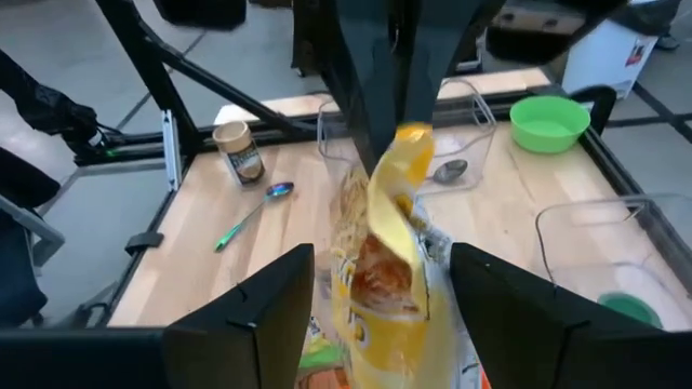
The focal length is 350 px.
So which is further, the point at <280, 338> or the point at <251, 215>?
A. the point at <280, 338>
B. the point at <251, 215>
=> B
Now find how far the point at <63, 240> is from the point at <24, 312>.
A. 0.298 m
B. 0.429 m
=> A
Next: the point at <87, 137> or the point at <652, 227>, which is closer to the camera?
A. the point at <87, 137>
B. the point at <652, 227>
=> B
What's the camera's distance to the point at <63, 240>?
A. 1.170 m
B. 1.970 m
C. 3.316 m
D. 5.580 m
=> A
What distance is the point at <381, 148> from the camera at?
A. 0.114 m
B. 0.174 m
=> A
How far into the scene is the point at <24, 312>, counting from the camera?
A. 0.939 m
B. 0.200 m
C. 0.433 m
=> A
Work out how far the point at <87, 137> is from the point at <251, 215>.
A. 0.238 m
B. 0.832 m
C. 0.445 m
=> C
